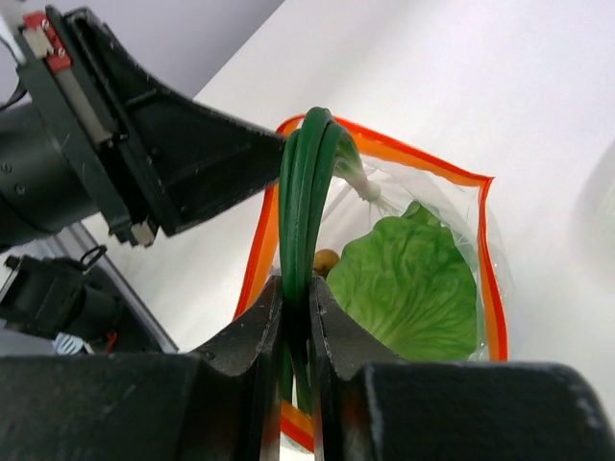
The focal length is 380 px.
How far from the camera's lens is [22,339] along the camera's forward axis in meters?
0.559

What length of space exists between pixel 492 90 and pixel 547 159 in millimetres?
117

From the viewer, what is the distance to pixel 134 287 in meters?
0.521

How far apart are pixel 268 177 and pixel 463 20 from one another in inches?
18.86

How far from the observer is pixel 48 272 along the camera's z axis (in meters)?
0.399

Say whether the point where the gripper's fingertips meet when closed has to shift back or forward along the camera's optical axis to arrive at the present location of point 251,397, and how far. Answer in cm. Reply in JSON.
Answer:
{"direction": "back", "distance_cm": 9.3}

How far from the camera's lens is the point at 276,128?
0.559 m

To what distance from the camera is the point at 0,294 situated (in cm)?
36.9

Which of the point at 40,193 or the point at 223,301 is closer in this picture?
the point at 40,193

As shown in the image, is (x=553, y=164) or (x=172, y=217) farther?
(x=553, y=164)

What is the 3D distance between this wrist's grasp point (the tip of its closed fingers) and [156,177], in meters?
0.080

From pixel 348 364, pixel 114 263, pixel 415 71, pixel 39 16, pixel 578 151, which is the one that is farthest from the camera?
pixel 114 263

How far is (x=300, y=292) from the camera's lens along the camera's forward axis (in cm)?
12.1

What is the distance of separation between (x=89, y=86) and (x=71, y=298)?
0.352 meters

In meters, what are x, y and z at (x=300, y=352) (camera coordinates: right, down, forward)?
(-0.002, 0.038, 0.120)

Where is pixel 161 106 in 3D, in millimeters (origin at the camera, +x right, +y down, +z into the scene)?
(-65, -57, 168)

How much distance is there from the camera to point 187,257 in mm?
509

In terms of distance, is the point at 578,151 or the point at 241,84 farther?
the point at 241,84

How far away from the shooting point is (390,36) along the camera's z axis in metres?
0.558

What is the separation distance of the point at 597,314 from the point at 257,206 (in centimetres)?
37.9

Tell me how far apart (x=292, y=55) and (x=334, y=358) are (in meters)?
0.645

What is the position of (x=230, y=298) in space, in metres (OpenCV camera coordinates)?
(-0.093, 0.077, 0.451)

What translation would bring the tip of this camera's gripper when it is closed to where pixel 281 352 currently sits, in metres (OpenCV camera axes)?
(-0.004, 0.016, -0.034)

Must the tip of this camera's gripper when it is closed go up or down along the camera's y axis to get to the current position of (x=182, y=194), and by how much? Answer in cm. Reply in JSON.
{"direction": "up", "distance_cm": 3.9}

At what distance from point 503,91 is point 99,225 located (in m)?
0.620

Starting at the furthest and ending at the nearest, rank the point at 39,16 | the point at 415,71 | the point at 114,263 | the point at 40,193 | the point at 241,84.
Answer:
the point at 241,84
the point at 114,263
the point at 415,71
the point at 40,193
the point at 39,16

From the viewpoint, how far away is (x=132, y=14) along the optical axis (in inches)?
24.53
